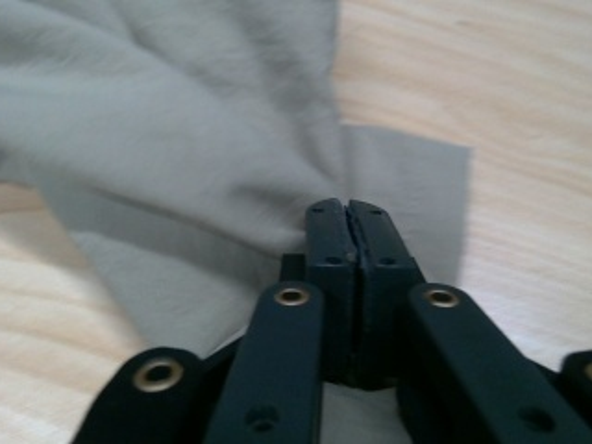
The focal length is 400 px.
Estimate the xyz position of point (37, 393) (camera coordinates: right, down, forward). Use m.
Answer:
(-0.070, 0.047, 0.111)

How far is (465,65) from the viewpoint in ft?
0.598

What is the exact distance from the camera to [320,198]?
125 mm

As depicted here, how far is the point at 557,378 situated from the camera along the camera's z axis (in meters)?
0.058

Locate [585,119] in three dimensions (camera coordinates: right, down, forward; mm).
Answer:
(126, -45, 169)

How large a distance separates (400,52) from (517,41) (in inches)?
2.43

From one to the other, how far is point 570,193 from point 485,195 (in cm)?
3.5

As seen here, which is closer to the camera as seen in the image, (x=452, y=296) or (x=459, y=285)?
(x=452, y=296)

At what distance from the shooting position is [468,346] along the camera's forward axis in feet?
0.195

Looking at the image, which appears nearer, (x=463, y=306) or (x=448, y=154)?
(x=463, y=306)

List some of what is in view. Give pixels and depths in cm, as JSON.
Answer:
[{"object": "fabric", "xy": [150, 111], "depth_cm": 13.6}]

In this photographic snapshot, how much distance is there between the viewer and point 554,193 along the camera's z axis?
14.9cm

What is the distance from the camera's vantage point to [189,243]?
118 millimetres

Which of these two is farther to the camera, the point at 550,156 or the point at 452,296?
the point at 550,156

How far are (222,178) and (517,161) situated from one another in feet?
0.376

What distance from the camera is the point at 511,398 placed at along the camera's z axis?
0.050 metres

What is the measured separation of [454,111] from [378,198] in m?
0.064

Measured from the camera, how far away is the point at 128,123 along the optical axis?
132 mm
